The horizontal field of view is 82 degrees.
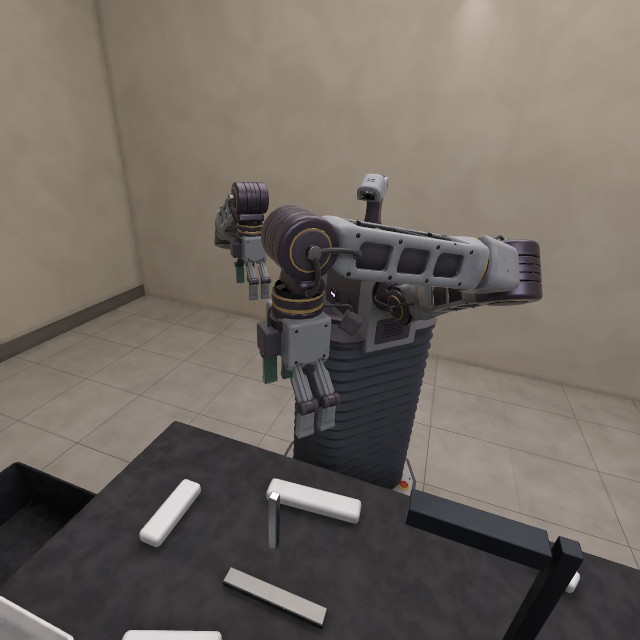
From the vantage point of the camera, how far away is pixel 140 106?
9.711 feet

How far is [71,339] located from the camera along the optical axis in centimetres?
292.6

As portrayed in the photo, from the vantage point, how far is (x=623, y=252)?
7.502ft

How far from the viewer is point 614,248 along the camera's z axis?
2.29m

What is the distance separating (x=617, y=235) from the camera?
89.05 inches

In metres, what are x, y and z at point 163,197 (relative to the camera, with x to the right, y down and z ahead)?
(-1.380, -1.080, 3.235)

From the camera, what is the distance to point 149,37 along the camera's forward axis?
2716 mm

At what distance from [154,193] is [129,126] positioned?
54.4cm

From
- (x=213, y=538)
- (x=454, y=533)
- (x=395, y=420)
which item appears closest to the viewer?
(x=454, y=533)

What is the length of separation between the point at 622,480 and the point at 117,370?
3.16 meters

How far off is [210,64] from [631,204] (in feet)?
9.59

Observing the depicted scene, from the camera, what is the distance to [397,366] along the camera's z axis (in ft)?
3.98

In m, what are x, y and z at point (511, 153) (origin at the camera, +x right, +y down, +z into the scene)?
(1.186, -1.031, 2.272)

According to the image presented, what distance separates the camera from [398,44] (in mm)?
2239

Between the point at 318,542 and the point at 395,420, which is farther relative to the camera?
the point at 395,420

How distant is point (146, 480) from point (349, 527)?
49.8 cm

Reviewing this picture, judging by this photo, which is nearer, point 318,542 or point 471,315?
point 318,542

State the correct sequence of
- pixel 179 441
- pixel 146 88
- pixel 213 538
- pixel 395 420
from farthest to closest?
1. pixel 146 88
2. pixel 395 420
3. pixel 179 441
4. pixel 213 538

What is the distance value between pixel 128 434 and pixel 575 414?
2.81 m

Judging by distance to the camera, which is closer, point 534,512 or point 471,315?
point 534,512

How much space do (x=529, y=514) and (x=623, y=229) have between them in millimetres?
1778

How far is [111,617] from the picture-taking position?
639mm

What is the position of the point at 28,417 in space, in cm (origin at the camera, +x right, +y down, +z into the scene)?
(-169.4, 56.7, 213.2)
